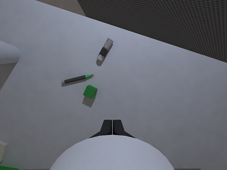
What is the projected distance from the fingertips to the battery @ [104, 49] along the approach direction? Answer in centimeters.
About 21.5cm, forward only.

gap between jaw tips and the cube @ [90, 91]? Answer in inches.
The cube @ [90, 91] is 8.3in away.

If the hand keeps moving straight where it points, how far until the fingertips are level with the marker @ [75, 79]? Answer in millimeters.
Something like 221mm.

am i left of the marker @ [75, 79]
nope

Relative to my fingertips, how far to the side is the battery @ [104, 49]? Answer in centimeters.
That's 2.1cm left.

